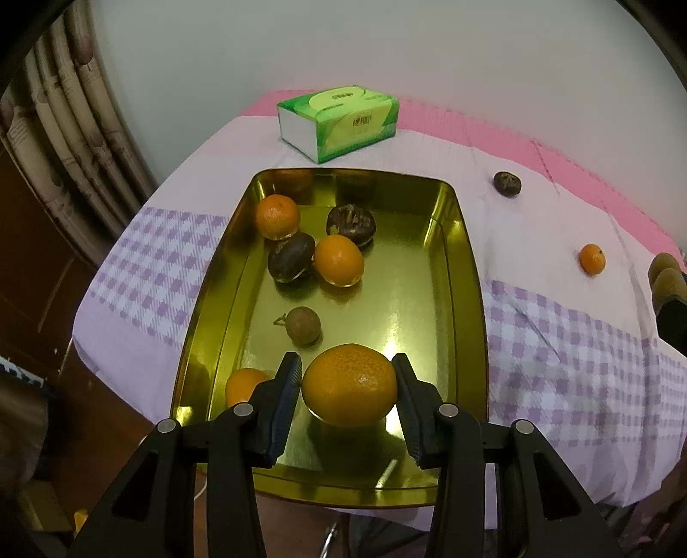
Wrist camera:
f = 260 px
Seen from the camera, the surface at x=244, y=300 lies at a depth of 20 centimetres.
The distance from the camera to the surface at x=337, y=420 is 10 centimetres.
The camera is separated from the surface at x=385, y=279 by 21 centimetres.
The distance between the lens and the surface at x=162, y=360 is 18 centimetres.
The surface at x=406, y=71 has a depth from the camera of 36 centimetres.
The image puts the surface at x=362, y=122 at a depth of 28 centimetres.
From where the picture was taken, the surface at x=231, y=297 is about 19 centimetres away.
The distance separating the surface at x=337, y=420 and the surface at x=362, y=122 is roughly 32 centimetres.
